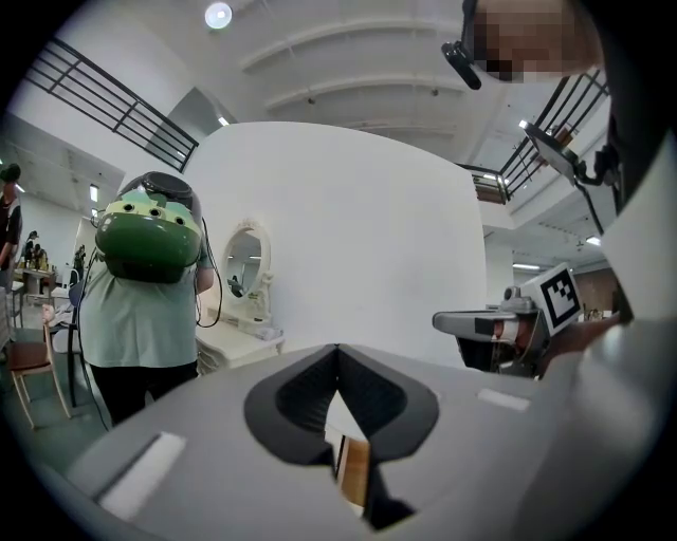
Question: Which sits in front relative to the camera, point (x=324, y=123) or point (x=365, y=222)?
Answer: point (x=365, y=222)

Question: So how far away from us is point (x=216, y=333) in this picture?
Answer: 799 millimeters

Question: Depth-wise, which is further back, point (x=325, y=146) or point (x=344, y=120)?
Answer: point (x=344, y=120)

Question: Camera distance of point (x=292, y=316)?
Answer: 1026 millimeters

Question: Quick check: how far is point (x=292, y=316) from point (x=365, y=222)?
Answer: 789 millimeters

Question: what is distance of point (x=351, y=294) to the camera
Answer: 953 millimeters

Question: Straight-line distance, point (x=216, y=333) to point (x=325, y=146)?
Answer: 1665 millimeters

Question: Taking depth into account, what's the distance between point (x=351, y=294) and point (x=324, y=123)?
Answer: 5639 millimeters

